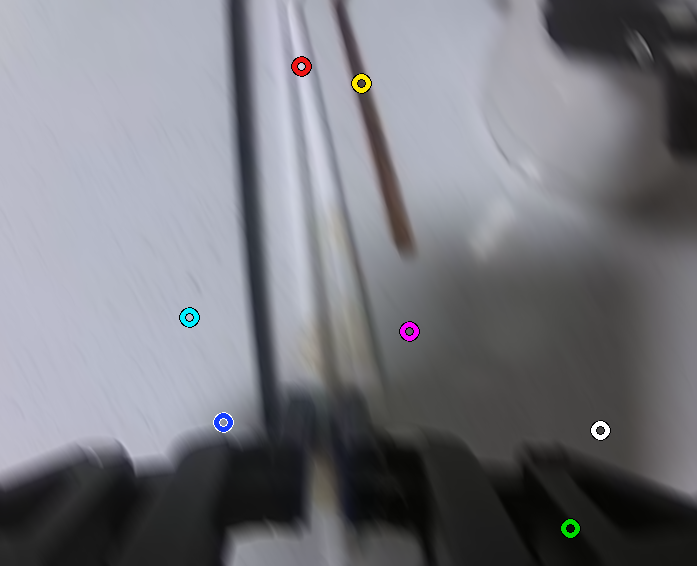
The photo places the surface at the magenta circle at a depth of 197mm.
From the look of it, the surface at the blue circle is 178mm from the camera.
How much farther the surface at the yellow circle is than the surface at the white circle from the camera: 39mm.
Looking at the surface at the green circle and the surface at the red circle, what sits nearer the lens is the surface at the green circle.
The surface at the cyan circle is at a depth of 188mm.
